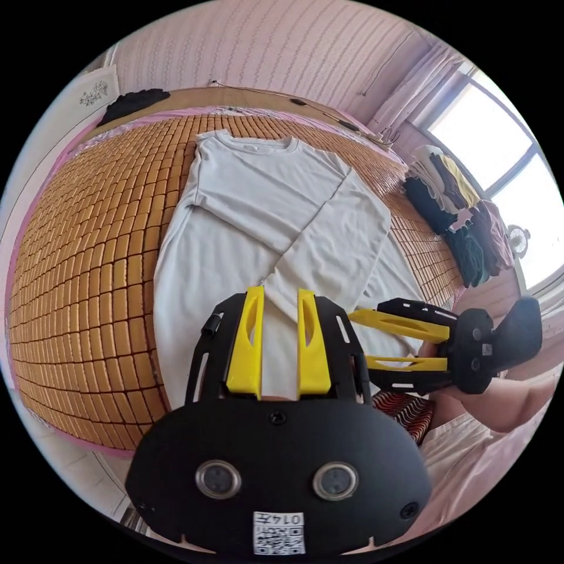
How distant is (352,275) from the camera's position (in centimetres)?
23.3

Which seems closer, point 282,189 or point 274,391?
point 274,391

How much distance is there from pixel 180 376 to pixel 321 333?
0.14m

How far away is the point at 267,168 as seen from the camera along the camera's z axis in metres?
0.27

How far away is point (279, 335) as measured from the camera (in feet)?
0.58

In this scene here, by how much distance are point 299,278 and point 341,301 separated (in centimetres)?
6.5

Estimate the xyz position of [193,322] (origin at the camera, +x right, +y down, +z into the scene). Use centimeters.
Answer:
(-9.4, 3.6, 15.4)

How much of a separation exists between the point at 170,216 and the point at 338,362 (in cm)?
25.5

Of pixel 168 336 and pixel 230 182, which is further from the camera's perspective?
pixel 230 182

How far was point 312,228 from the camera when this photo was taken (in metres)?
0.24

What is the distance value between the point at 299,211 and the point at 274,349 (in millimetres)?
209

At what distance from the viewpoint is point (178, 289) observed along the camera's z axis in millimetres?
157

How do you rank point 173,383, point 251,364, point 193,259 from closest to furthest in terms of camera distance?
point 251,364
point 173,383
point 193,259

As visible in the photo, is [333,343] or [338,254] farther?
[338,254]

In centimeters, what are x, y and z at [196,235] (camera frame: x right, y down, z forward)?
(-10.9, -6.4, 18.3)

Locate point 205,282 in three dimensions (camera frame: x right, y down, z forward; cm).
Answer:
(-8.7, -0.6, 17.1)

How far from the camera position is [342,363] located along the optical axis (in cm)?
6.8

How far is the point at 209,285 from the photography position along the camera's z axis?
0.17 metres

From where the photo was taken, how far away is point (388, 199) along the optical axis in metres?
0.40

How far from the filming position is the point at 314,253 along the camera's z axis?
22.4 centimetres

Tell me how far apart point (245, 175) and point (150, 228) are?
18.2 cm

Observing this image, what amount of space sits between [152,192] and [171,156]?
119 millimetres

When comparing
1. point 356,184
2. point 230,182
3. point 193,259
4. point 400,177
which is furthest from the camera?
point 400,177
